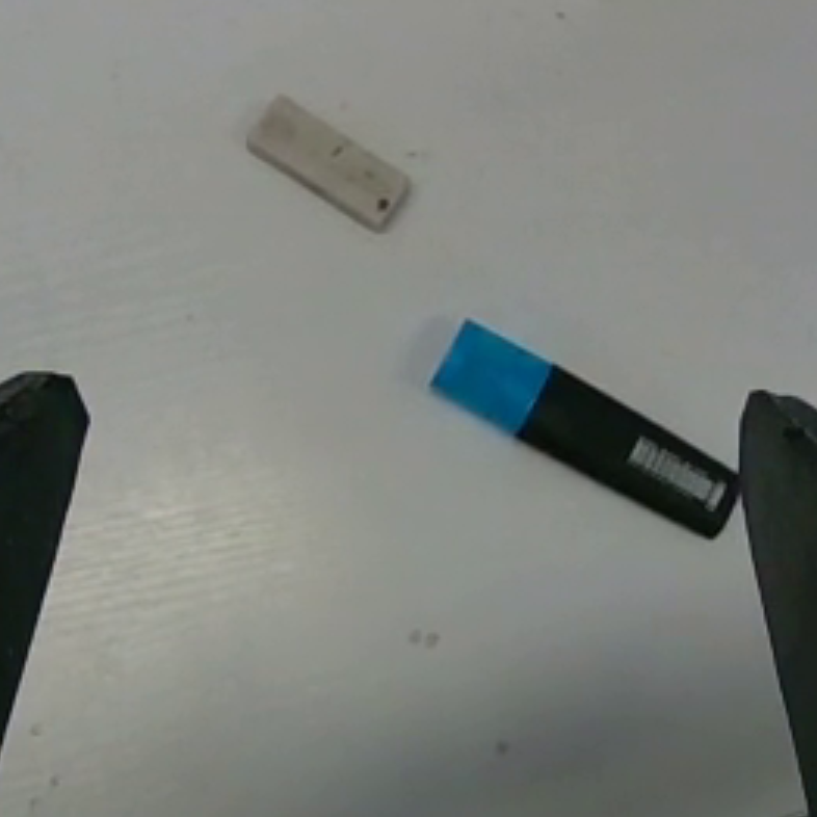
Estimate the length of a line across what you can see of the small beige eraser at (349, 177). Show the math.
Actual size ≈ 5.4 cm
Opposite edges: (261, 120), (397, 209)
Size in pixels = √((397 - 261)² + (209 - 120)²) = 163 px
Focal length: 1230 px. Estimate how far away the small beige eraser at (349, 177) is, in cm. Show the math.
Distance = focal length · actual size / size in pixels = 1230 · 5.4 / 163 = 40.7 cm
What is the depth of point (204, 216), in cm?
40.9
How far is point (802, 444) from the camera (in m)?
0.122
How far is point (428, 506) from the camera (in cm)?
39.2
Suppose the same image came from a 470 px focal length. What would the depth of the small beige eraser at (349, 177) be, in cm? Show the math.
Distance = focal length · actual size / size in pixels = 470 · 5.4 / 163 = 15.6 cm
